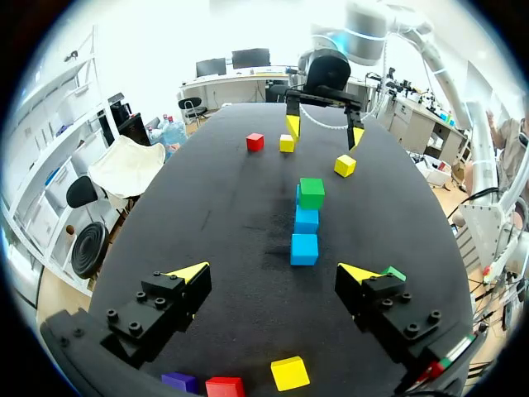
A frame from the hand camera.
(1) Should I tell a person facing the camera to turn to their left from the yellow cube at pixel [345, 165] to find the red cube at pixel [254, 140]?
Solution: no
(2) Sliding a ruler held flat across the picture from its top edge downward, which of the blue cube at pixel [303, 248] or the red cube at pixel [254, 140] does the ruler reach first?
Solution: the red cube
(3) Sweeping your gaze down the frame from its upper edge, which would you notice first, the red cube at pixel [254, 140] or the blue cube at pixel [303, 248]?
Solution: the red cube
(4) Moving straight at a fixed speed, which of the blue cube at pixel [303, 248] or the yellow cube at pixel [345, 165] would take the camera more seconds to touch?
Solution: the yellow cube
(5) If the gripper were directly over the yellow cube at pixel [345, 165] but should be over the red cube at pixel [254, 140], which way should it shift to correct the error, left or right?
Solution: left
